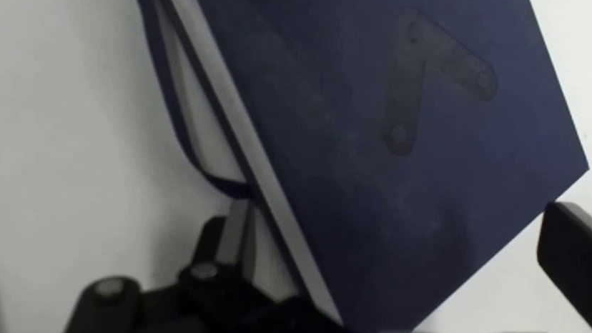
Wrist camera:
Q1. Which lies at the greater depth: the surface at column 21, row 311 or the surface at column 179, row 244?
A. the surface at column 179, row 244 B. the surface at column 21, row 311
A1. A. the surface at column 179, row 244

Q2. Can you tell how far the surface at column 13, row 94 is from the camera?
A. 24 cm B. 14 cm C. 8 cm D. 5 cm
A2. B. 14 cm

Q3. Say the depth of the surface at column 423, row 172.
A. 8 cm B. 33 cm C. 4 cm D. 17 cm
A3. D. 17 cm

